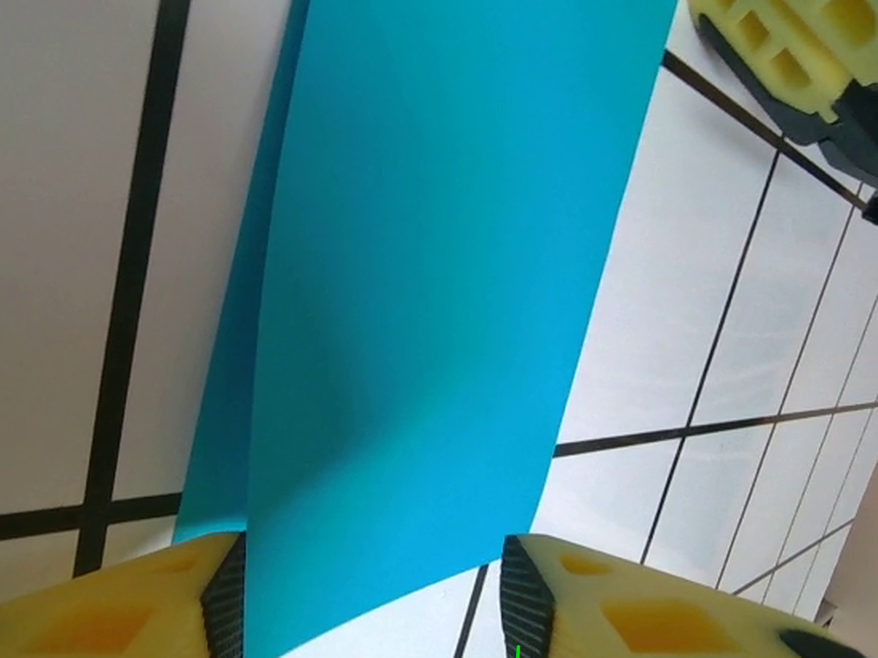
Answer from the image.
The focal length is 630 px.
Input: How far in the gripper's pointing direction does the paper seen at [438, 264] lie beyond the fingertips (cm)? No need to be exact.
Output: 4
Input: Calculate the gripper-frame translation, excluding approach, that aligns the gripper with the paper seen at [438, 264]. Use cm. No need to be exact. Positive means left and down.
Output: -1, -3
